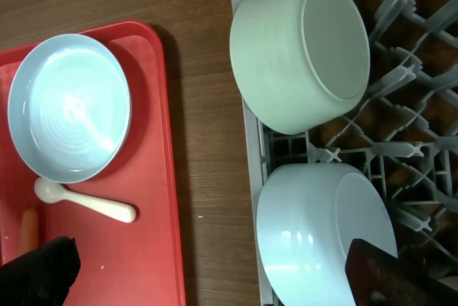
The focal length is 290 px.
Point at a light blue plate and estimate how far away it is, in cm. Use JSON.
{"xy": [70, 104], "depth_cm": 37.1}
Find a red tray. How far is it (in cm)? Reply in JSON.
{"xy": [130, 273], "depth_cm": 35.0}
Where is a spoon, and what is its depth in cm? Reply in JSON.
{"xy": [50, 191], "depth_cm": 37.1}
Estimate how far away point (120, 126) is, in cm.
34.8
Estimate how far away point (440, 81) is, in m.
0.241
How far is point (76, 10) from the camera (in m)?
0.373
